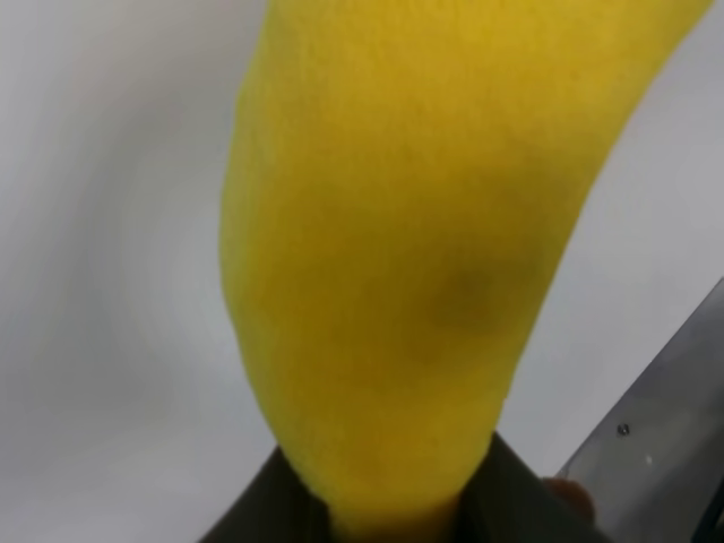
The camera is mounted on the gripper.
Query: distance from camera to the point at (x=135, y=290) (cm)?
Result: roughly 32.0 cm
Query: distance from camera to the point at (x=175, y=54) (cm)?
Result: roughly 28.9 cm
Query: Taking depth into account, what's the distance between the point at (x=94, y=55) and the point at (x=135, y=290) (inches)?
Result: roughly 4.1 in
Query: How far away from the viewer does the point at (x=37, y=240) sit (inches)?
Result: roughly 12.2 in
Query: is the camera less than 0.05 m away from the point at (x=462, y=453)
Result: no
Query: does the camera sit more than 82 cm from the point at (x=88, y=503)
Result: no
